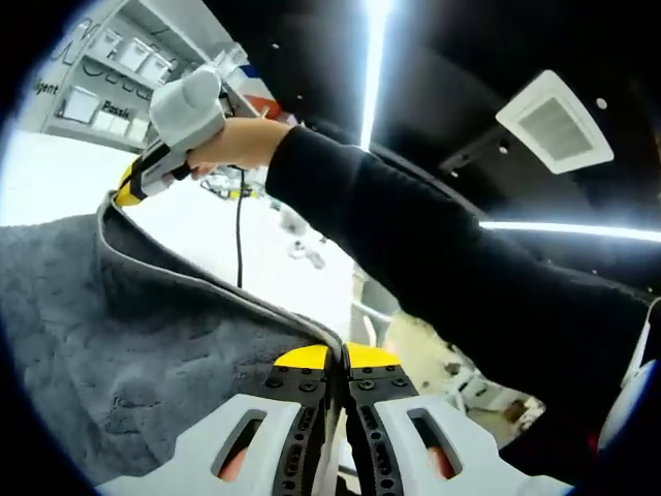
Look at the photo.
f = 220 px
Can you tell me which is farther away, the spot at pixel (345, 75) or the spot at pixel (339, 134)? the spot at pixel (339, 134)
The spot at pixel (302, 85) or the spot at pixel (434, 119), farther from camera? the spot at pixel (302, 85)
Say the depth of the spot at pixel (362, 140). about 13.9 feet
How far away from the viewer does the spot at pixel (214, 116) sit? about 0.5 feet
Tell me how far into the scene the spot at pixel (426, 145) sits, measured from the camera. about 11.1 feet
